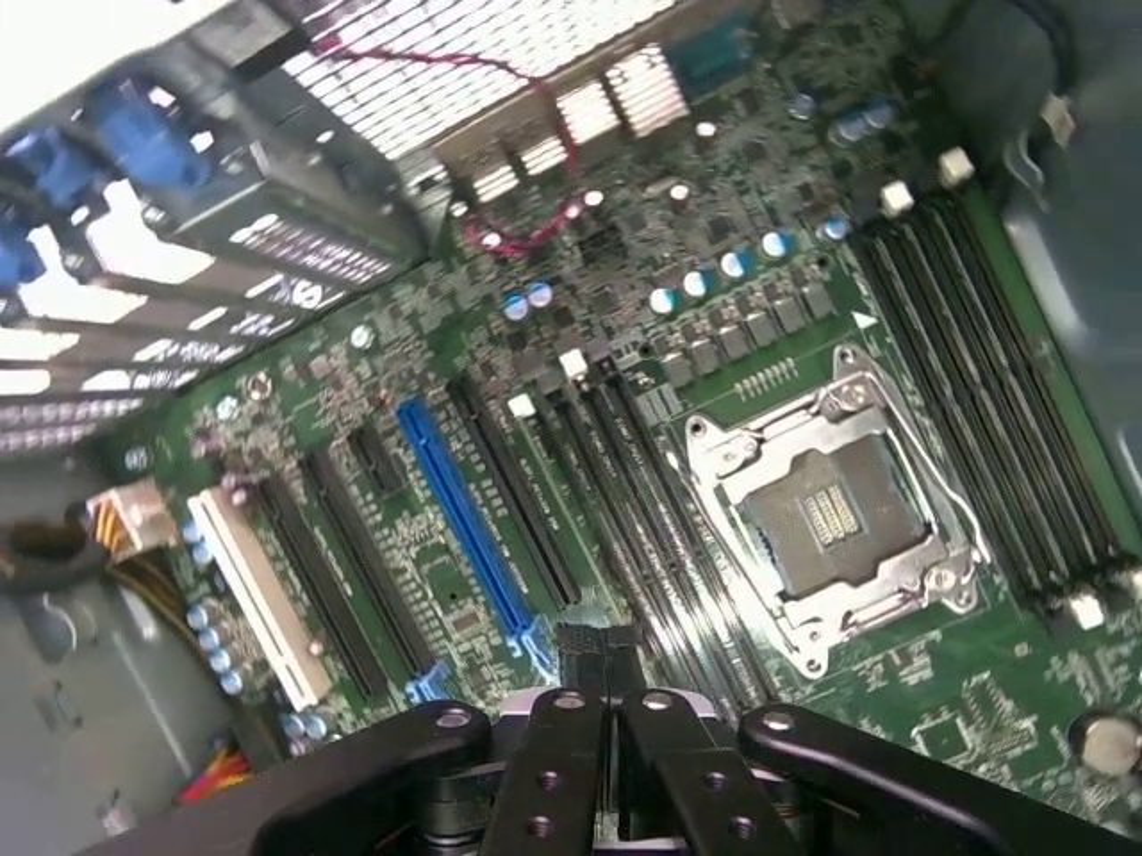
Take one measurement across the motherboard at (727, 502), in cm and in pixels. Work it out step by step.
Real span ~ 30.7 cm
Edge pixels: (274, 709), (1055, 353)
Span in the image = sqrt((1055 - 274)**2 + (709 - 353)**2) = 858 px
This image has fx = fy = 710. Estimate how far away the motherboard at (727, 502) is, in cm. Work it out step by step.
Distance from the camera = focal length * real span / span in the image = 710 * 30.7 / 858 = 25.4 cm
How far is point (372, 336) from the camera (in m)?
0.25
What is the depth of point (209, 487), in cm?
26.3
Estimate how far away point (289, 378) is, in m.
0.26
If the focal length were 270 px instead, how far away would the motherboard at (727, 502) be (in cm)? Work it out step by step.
Distance from the camera = focal length * real span / span in the image = 270 * 30.7 / 858 = 9.7 cm
